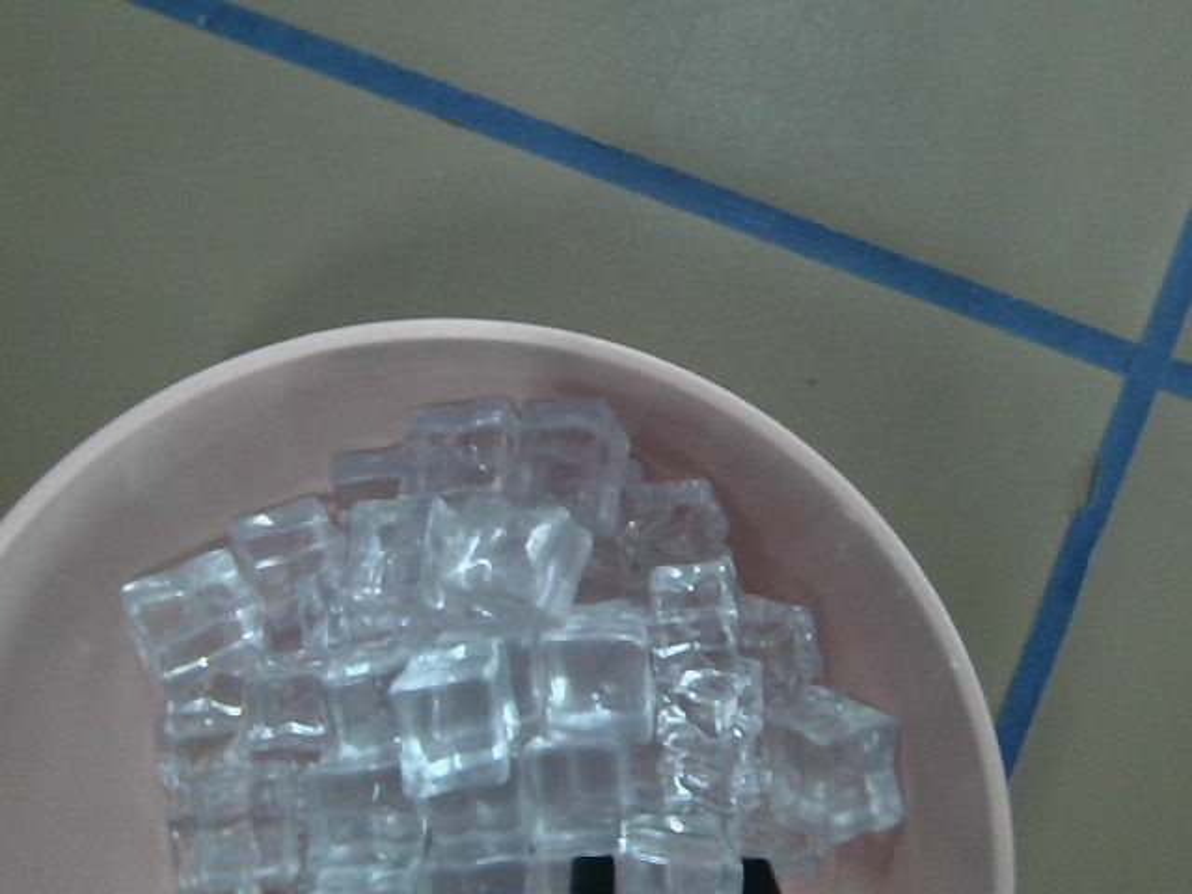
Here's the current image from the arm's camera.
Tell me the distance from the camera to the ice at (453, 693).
around 0.182 m
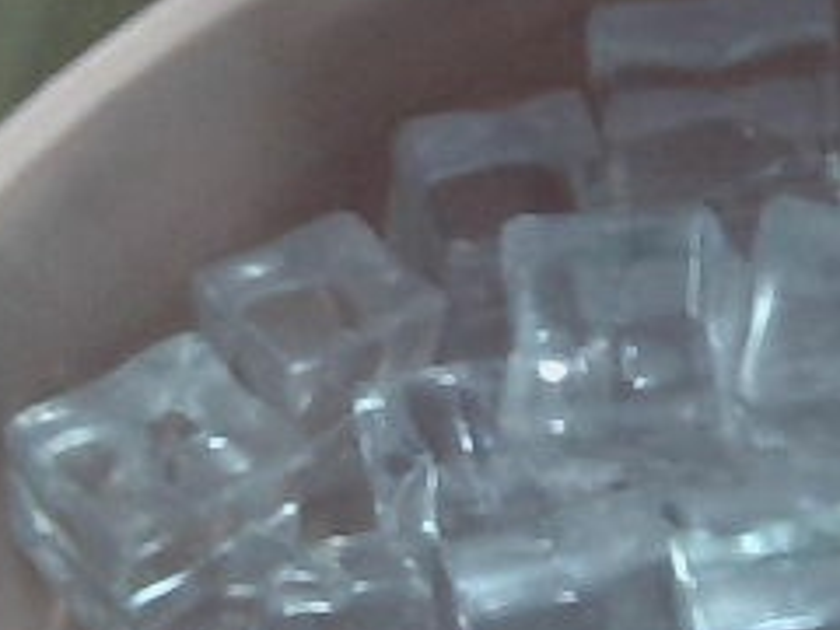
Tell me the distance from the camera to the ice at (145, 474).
around 0.173 m
